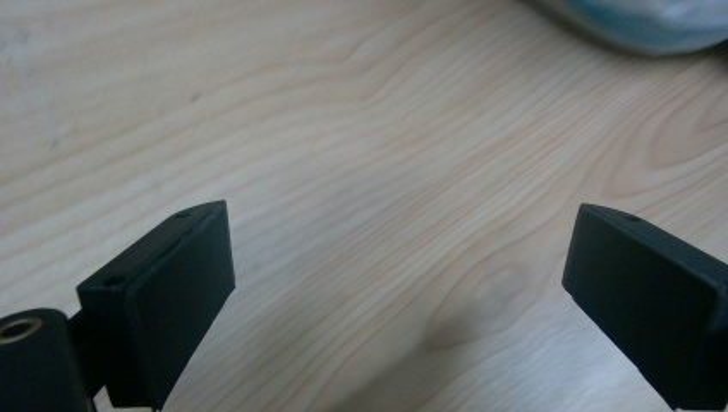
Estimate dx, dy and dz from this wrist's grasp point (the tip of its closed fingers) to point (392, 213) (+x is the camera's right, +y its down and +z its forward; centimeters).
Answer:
(0.1, -0.5, 3.1)

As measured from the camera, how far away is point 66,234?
0.131 m

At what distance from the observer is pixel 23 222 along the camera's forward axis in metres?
0.131

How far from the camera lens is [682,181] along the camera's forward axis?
15.9 centimetres

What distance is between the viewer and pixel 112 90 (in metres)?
0.160

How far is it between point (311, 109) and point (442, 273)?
0.294 feet

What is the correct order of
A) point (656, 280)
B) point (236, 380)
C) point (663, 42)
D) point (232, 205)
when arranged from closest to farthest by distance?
1. point (656, 280)
2. point (236, 380)
3. point (232, 205)
4. point (663, 42)

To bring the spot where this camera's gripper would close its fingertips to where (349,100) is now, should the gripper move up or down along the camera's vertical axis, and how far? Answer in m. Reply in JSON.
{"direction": "up", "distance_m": 0.055}

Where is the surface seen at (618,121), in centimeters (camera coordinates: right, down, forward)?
(11.9, -4.0, 17.3)

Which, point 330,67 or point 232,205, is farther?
point 330,67

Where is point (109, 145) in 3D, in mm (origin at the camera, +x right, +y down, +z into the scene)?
(-102, -25, 148)

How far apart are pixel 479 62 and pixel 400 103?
1.98 inches

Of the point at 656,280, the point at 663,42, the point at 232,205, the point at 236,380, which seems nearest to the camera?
the point at 656,280

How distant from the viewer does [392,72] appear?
0.585 ft

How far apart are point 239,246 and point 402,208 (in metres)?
0.063

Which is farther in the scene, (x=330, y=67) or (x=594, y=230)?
(x=330, y=67)

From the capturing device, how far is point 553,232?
0.146 metres

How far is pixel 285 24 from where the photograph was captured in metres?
0.187

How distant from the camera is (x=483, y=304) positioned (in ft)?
0.430

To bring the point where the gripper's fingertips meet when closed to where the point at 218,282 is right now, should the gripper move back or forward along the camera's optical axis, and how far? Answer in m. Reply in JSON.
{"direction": "back", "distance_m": 0.026}

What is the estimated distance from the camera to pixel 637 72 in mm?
189

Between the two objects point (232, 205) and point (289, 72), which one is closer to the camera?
point (232, 205)

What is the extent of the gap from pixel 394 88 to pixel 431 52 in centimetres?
3.2

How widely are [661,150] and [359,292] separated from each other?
0.496 ft

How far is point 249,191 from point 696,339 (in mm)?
132

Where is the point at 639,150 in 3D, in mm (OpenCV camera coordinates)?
(123, -25, 166)

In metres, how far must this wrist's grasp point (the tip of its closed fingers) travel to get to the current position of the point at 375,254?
0.026
